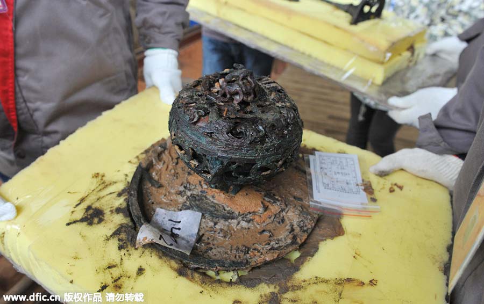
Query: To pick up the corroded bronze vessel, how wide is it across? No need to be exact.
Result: 19 centimeters.
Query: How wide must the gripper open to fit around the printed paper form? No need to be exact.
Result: 11 centimeters.
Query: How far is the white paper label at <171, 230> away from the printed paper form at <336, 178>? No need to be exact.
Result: 30 centimeters.
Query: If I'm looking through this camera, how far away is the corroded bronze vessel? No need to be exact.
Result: 63 centimeters.
